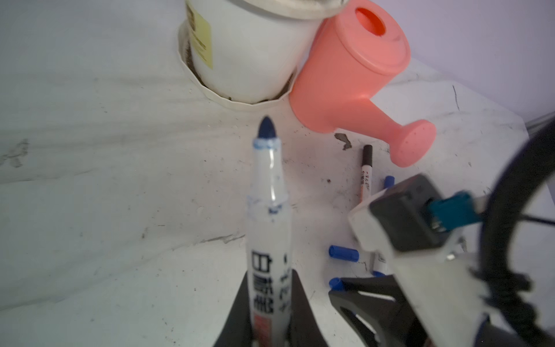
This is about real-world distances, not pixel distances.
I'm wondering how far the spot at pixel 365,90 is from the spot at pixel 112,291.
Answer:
It's about 0.298 metres.
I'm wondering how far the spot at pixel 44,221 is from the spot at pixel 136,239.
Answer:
It's about 0.072 metres.
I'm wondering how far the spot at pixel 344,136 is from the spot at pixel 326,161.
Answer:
It's about 0.058 metres.
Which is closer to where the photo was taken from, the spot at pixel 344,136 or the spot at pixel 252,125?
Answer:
I'd say the spot at pixel 252,125.
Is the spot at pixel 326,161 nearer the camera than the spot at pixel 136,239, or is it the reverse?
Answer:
The spot at pixel 136,239 is the nearer one.
